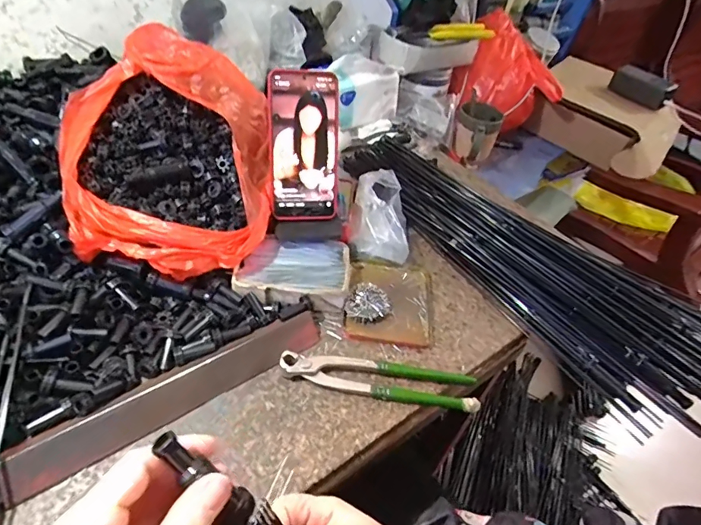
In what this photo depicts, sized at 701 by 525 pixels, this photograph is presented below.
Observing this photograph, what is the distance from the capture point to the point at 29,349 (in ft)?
1.276

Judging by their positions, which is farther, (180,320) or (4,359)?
(180,320)

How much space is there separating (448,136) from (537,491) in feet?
2.680

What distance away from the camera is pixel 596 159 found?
1030mm

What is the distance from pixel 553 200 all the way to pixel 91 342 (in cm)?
100.8

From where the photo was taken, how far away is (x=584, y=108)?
88.0cm

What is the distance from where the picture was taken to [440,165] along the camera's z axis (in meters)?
0.793

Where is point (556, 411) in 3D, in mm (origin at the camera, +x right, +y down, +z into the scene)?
(591, 427, 1284)

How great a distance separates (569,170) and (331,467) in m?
0.948

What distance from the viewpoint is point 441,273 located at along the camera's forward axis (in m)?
0.598

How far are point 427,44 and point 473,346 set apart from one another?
0.580 metres

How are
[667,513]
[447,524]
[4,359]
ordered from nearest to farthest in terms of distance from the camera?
[447,524], [667,513], [4,359]

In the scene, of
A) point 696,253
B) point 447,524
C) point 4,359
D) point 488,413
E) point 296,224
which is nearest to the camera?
point 447,524

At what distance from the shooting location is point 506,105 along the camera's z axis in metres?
0.952

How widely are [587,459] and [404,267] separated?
99.9 centimetres

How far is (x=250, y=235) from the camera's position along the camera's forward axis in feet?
1.586

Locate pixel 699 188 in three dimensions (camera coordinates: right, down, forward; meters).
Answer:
(1.199, -0.254, 1.537)

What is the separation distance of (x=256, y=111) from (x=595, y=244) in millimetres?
1275

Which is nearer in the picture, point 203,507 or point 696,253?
point 203,507

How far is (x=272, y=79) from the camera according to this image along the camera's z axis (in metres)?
0.483

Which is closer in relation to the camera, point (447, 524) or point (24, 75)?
point (447, 524)

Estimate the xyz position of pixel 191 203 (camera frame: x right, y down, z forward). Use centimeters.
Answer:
(-17.8, -6.6, 50.2)

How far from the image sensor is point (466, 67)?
0.880m
